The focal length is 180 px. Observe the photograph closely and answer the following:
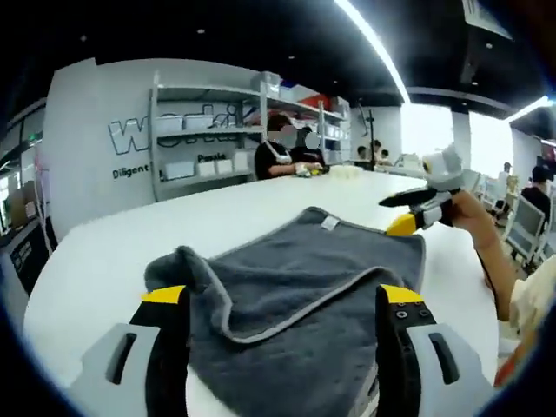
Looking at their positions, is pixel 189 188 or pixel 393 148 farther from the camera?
pixel 393 148

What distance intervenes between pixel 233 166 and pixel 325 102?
3.670 meters

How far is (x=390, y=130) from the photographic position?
4.819m

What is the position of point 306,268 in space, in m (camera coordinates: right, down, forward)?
(0.042, 0.101, 0.298)

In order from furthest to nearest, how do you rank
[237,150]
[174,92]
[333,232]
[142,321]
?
[237,150] → [174,92] → [333,232] → [142,321]

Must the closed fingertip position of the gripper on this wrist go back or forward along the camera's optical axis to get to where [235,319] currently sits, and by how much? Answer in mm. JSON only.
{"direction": "forward", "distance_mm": 48}

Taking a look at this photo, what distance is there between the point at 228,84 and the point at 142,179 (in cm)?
200.9

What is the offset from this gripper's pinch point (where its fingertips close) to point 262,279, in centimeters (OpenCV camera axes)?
(-2.4, 4.8, 12.0)

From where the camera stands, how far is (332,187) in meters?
0.978

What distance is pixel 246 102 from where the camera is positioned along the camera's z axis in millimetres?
2768

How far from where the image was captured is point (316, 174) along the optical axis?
1350mm

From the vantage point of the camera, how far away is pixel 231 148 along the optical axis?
2.824 m

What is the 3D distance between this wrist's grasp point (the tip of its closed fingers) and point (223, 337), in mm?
109

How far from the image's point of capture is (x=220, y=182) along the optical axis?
107.65 inches

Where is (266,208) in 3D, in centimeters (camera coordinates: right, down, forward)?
(-5.3, -0.3, 64.8)

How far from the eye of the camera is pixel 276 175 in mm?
1456

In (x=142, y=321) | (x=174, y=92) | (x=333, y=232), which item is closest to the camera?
(x=142, y=321)

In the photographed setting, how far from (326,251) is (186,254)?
0.826 ft

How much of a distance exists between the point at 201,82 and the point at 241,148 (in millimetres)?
1317

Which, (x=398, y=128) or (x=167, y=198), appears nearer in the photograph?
(x=167, y=198)

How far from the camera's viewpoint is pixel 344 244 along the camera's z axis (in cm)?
37.2

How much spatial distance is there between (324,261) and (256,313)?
0.170m

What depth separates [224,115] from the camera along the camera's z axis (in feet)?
8.569

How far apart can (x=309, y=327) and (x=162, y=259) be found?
0.222 metres

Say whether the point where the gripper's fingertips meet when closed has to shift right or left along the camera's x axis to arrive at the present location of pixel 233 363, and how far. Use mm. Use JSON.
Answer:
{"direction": "left", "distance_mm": 44}

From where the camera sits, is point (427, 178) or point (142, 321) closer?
point (142, 321)

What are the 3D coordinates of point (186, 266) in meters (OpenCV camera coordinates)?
(-0.129, 0.078, 0.219)
